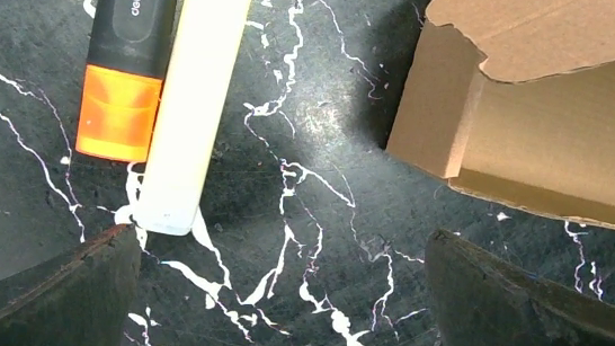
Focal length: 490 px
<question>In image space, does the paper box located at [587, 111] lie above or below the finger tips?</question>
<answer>Above.</answer>
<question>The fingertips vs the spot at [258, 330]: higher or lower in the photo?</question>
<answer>Higher.</answer>
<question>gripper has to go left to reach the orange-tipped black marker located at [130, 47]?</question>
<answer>Yes.</answer>
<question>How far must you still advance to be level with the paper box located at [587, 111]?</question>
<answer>About 9.6 cm.</answer>
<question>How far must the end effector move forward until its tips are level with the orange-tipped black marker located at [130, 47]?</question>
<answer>About 6.3 cm.</answer>
